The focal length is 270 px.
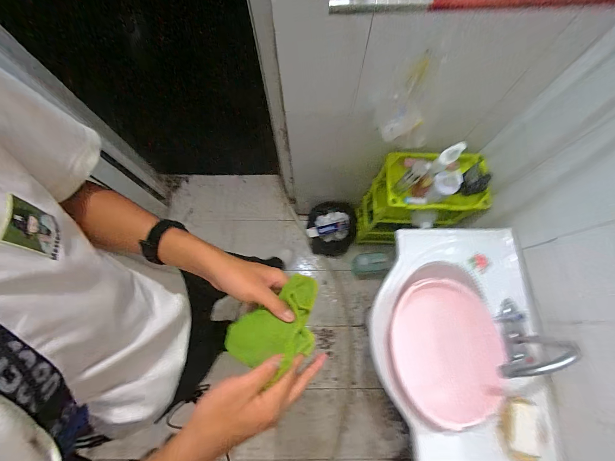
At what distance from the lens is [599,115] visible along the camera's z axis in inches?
22.62

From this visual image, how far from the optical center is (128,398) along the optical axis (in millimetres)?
360

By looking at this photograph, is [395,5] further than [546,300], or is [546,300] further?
[546,300]

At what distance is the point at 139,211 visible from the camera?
0.381 metres

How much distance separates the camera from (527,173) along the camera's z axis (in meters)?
0.762

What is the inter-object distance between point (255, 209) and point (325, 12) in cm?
117.8

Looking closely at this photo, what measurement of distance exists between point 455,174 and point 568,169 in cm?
24.8

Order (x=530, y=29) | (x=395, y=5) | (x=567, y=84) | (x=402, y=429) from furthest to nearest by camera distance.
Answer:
(x=402, y=429), (x=567, y=84), (x=530, y=29), (x=395, y=5)

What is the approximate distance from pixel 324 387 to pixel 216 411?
1273 mm

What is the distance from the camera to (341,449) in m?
1.288

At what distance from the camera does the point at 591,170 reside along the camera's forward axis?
0.589 meters

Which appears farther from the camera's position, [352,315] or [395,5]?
[352,315]

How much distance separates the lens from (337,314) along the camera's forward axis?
4.776 feet

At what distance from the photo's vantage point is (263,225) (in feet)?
5.265

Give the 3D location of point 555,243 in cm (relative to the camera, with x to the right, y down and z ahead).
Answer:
(62.5, 3.3, 67.7)

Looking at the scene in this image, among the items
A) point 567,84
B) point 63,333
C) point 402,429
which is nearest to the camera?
point 63,333

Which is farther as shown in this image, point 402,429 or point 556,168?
point 402,429

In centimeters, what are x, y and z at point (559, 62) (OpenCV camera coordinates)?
(58.4, -39.0, 62.1)

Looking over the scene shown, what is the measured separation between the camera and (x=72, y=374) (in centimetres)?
27.4

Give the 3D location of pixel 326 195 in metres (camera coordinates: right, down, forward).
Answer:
(0.101, -0.185, 1.415)

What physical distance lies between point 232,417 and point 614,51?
0.926m

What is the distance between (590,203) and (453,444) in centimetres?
65.3

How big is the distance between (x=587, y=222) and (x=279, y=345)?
28.82 inches
